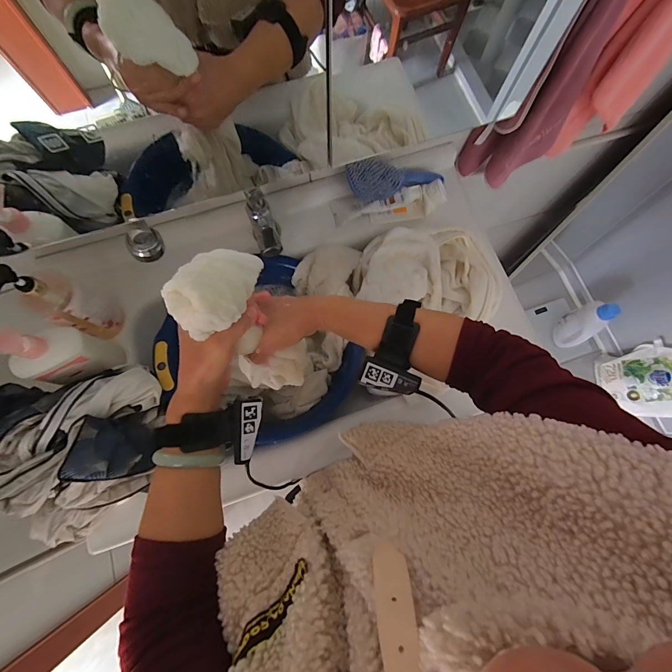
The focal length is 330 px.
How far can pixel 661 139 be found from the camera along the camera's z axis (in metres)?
1.075

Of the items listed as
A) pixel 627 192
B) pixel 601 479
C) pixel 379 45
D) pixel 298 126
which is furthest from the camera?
pixel 379 45

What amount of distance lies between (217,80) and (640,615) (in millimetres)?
671

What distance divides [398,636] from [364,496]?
0.127 m

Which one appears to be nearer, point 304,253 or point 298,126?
point 304,253

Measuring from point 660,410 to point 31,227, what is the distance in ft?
6.325

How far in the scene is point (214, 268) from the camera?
0.287m

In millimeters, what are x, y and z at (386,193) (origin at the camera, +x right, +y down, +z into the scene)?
(97, -275, 645)

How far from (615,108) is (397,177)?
40.8 centimetres

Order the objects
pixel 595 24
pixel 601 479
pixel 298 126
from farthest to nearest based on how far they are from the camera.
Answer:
1. pixel 298 126
2. pixel 595 24
3. pixel 601 479

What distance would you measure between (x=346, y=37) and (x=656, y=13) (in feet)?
5.244

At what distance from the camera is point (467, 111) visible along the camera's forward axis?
6.314ft

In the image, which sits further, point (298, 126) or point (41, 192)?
point (298, 126)

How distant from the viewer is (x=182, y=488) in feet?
1.053

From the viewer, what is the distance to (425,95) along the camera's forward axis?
6.762ft

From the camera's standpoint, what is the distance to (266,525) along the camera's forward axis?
0.321 metres

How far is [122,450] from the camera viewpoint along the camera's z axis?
1.521 ft

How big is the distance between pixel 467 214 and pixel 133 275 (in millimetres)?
658

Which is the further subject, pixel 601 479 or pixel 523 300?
pixel 523 300

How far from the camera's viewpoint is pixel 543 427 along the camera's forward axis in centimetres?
23.7

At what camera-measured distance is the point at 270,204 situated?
651mm

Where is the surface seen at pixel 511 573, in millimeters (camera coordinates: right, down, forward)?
(107, 145, 204)

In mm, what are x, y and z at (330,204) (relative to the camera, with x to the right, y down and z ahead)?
(-10, -260, 662)
